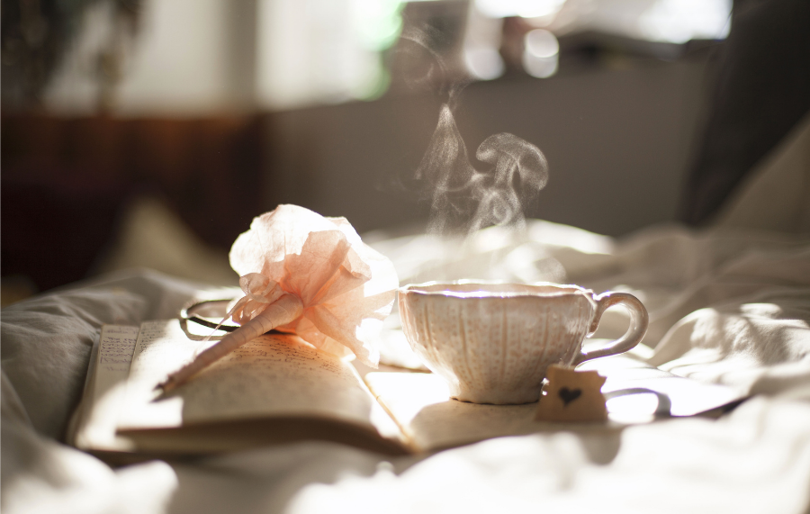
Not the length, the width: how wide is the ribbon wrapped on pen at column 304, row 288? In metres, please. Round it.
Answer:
0.08 m
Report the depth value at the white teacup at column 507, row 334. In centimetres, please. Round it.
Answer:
39 cm
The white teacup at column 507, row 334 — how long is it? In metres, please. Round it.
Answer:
0.11 m
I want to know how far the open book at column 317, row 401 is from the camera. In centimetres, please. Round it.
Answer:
35 cm
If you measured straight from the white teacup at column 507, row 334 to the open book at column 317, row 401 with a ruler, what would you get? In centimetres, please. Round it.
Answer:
9 cm
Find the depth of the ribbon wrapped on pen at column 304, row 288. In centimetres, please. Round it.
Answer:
44 cm
